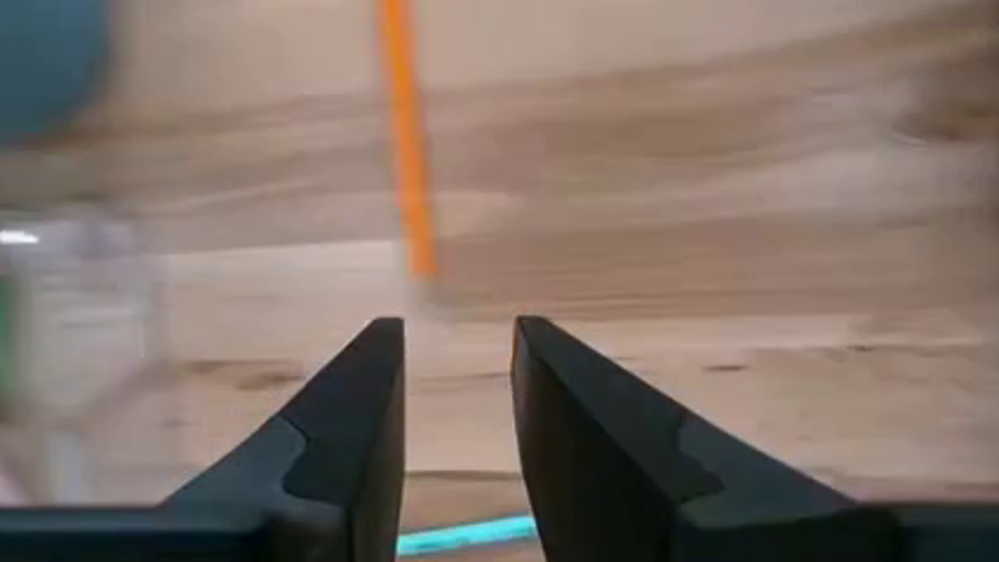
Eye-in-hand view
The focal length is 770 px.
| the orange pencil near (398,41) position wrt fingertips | Left: 0.4 inches, then up: 0.8 inches, then forward: 6.9 inches |
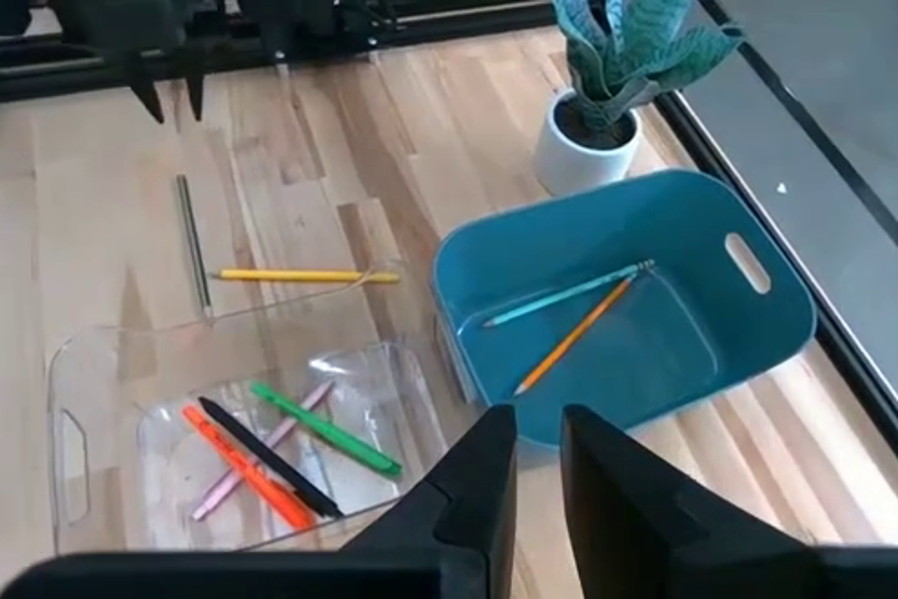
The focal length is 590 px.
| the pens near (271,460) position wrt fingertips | Left: 7.2 inches, then down: 7.9 inches, then forward: 11.7 inches |
